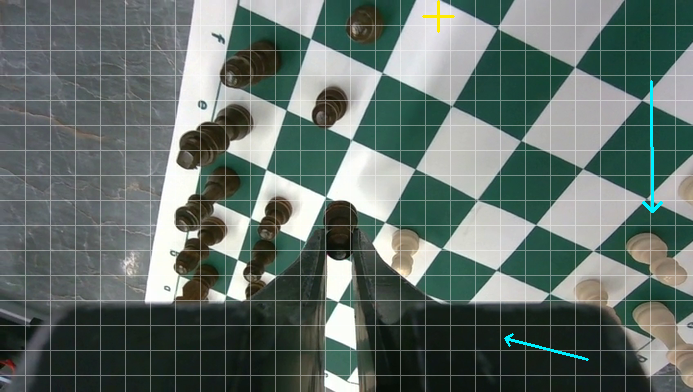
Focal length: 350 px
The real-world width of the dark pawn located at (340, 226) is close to 1.1 cm.
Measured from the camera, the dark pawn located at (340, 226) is 14.6 cm away.
